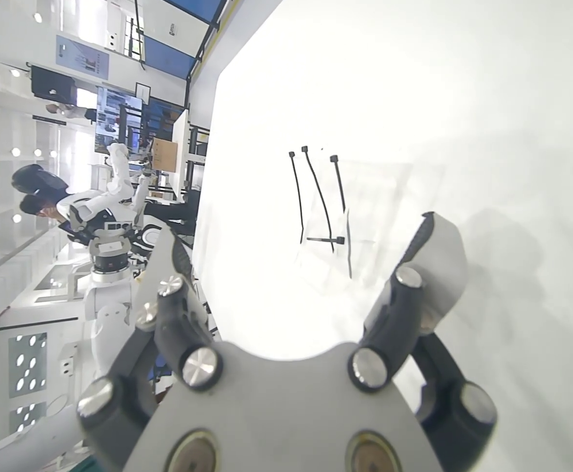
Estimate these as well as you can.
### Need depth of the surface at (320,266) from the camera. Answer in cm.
In this image, the depth of the surface at (320,266) is roughly 21.3 centimetres.

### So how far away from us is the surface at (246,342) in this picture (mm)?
Measured from the camera, the surface at (246,342) is 346 millimetres away.

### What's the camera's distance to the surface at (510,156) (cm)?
Relative to the camera, the surface at (510,156) sits at a depth of 10.1 centimetres.

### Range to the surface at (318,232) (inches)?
The range from the camera to the surface at (318,232) is 8.5 inches.

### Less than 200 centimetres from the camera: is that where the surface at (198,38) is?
No

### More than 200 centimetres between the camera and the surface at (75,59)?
Yes

